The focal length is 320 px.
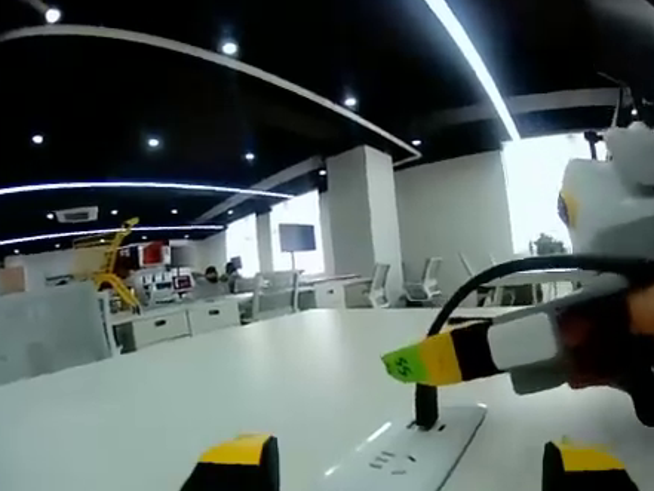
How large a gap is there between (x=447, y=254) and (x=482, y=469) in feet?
16.218

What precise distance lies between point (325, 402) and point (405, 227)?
5246 mm

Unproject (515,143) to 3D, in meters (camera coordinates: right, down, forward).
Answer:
(2.636, -1.625, 3.835)

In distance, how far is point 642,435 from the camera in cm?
8.0

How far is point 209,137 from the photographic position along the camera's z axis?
154.52 inches

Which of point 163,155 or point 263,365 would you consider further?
point 163,155

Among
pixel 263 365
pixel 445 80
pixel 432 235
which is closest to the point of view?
pixel 263 365

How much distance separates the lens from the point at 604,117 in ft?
8.858

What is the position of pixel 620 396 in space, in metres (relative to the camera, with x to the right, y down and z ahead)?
(0.203, 0.103, 0.127)

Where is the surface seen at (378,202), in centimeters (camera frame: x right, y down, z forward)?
(70.9, -60.6, 432.1)

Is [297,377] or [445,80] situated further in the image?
[445,80]

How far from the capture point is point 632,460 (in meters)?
0.068

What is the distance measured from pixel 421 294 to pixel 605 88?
374.8cm

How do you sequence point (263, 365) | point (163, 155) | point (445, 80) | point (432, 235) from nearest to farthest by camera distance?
1. point (263, 365)
2. point (445, 80)
3. point (163, 155)
4. point (432, 235)

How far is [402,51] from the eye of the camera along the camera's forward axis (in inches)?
101.45

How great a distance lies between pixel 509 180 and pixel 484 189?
0.446 meters

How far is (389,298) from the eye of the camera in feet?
13.245

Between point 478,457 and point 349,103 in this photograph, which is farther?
point 349,103

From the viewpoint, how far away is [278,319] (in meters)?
0.810

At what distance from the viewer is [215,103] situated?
317.1 centimetres

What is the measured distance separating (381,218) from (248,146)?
225.9 cm

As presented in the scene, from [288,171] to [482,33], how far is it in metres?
4.027

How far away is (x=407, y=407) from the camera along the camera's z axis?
211mm
